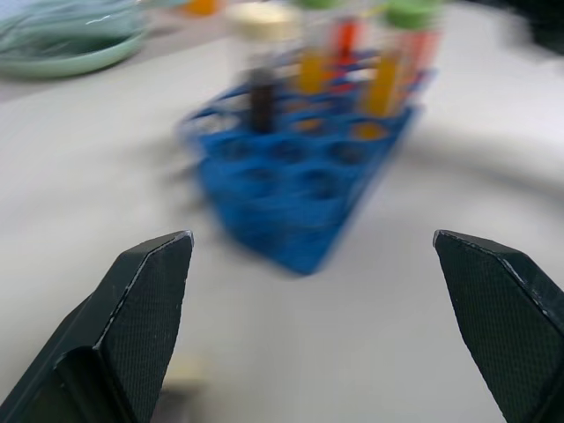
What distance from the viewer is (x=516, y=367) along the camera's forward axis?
6.7 centimetres

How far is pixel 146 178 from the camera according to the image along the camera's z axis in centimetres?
27.4

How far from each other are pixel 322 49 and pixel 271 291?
0.19m

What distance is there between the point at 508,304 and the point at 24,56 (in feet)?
1.67

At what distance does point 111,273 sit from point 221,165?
0.508 ft

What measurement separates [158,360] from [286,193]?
0.453 feet

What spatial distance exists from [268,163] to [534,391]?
18.0cm

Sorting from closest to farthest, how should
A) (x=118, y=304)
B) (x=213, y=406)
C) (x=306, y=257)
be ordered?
(x=118, y=304)
(x=213, y=406)
(x=306, y=257)

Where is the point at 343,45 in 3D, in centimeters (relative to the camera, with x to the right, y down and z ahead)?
(5.6, -15.3, 31.9)

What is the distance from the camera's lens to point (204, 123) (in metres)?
0.26

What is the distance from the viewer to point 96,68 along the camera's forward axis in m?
0.41

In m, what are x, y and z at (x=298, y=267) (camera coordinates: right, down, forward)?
(0.010, 0.034, 0.215)

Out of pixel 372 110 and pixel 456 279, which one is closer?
pixel 456 279

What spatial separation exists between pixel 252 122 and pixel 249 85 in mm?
26

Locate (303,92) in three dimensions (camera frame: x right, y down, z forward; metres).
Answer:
(0.018, -0.098, 0.288)

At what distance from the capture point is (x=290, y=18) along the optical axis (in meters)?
0.20

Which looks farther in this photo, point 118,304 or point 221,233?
point 221,233

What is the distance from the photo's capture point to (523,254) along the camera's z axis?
0.07 meters

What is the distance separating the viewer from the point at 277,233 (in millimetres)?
226

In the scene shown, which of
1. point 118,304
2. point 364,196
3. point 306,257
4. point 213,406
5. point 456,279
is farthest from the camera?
point 364,196

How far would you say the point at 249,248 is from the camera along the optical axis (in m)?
0.23

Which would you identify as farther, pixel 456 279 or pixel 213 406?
pixel 213 406

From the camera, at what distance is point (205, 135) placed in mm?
242
